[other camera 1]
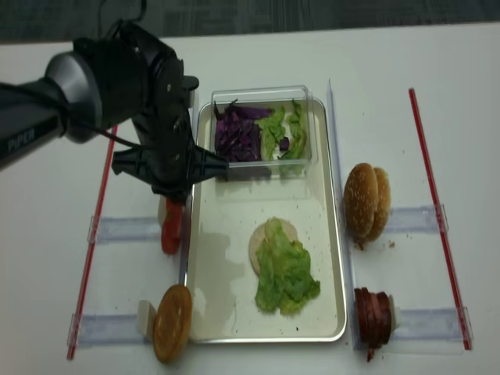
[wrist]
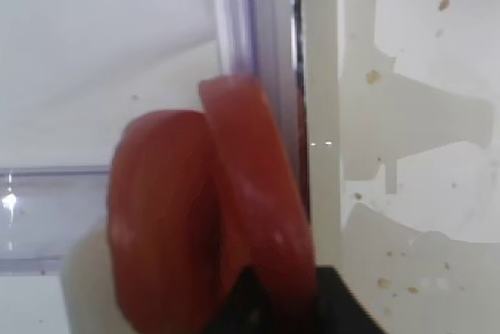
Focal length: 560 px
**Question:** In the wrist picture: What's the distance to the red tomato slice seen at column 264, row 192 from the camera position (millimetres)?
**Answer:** Around 102 mm

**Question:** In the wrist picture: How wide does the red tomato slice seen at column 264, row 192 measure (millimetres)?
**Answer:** Around 12 mm

